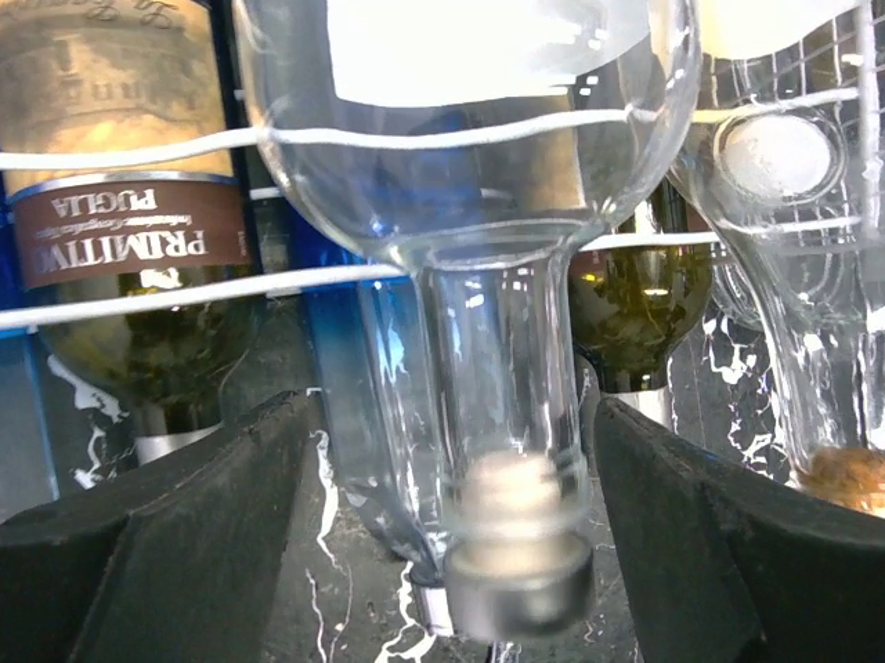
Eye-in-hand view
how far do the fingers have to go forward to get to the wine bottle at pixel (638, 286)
8.4 cm

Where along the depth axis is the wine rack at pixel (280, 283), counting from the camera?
15.0 cm

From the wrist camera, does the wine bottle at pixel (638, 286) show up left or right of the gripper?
Right

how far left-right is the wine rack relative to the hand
Left by 4.2 cm

